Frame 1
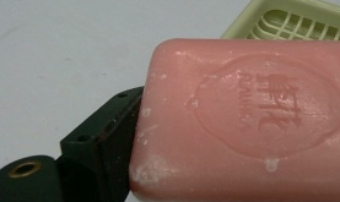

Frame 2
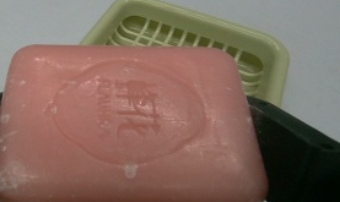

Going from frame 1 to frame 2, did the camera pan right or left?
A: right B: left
A
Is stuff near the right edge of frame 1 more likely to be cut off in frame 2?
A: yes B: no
B
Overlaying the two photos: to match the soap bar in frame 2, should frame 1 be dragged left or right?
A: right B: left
B
